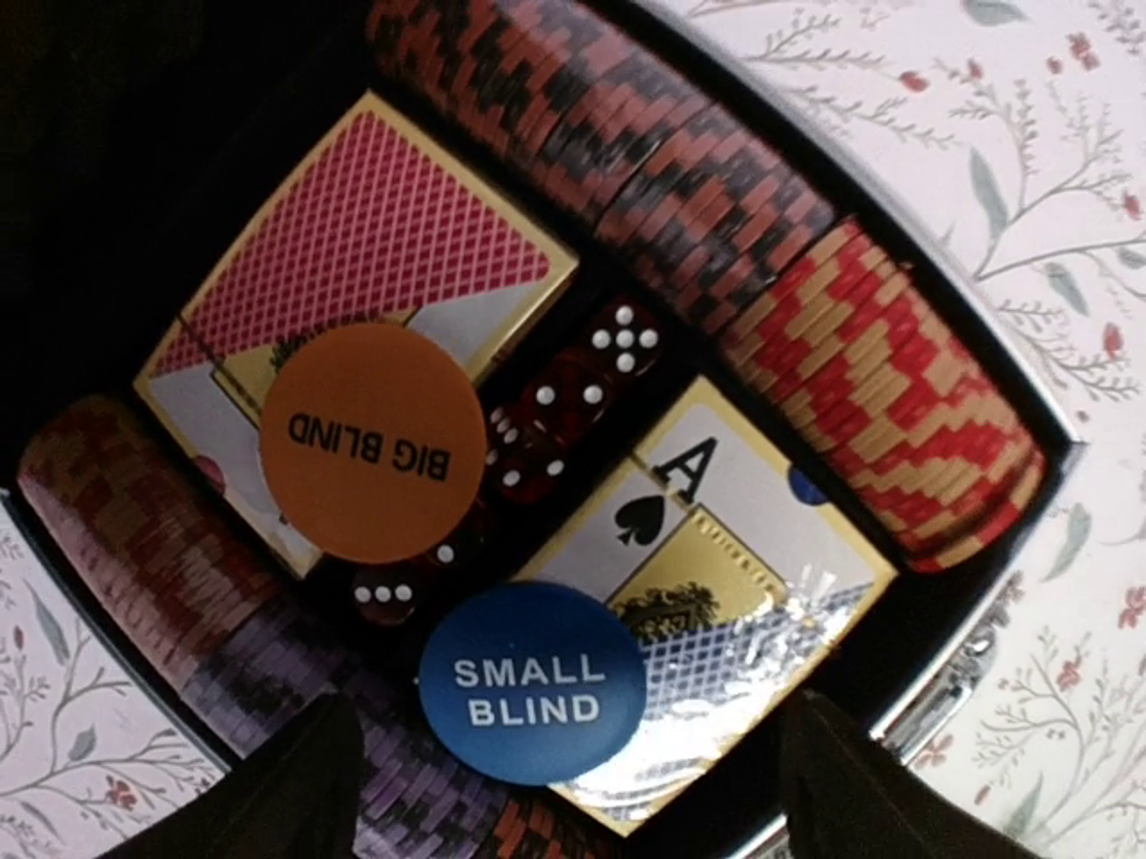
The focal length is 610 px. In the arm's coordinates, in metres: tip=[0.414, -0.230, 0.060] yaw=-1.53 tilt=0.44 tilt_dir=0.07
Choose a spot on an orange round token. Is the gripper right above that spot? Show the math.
Orange round token: at (371, 437)
Where the gripper would land: (572, 674)
Offset right in the picture ~ -0.040 m
Offset up in the picture ~ 0.049 m
Picture right, in the arm's axes = (cos(yaw), sin(yaw)) = (cos(-1.53), sin(-1.53)) = (0.041, -0.999)
Picture up, in the arm's axes = (-sin(yaw), cos(yaw)) = (0.999, 0.041)
Move = offset right * picture right + offset up * picture up = -0.040 * (0.041, -0.999) + 0.049 * (0.999, 0.041) = (0.047, 0.042) m
New position = tip + move = (0.414, -0.230) + (0.047, 0.042) = (0.461, -0.188) m
Length of the move = sqrt(0.047**2 + 0.042**2) = 0.063 m
Lined up (within 0.02 m)? 0.063 >= 0.02, so no
